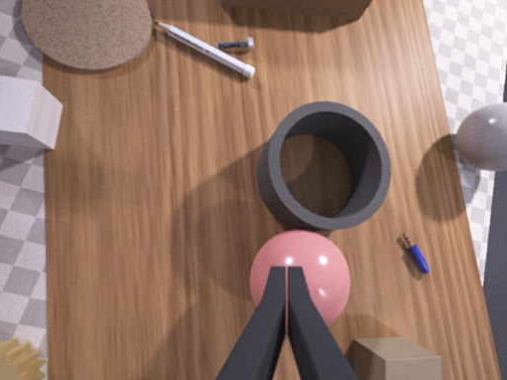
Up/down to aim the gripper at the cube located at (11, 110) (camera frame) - Up.
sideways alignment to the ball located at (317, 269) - 0.7 in to the right.
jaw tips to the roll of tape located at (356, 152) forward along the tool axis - 4.8 in.
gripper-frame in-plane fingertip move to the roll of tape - 2.2 in to the right, 1.8 in up.
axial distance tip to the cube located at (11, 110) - 2.3 in.
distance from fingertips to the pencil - 7.7 in.
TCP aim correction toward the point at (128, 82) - 4.7 in to the left, 3.9 in up.
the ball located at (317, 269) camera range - 6.7 in.
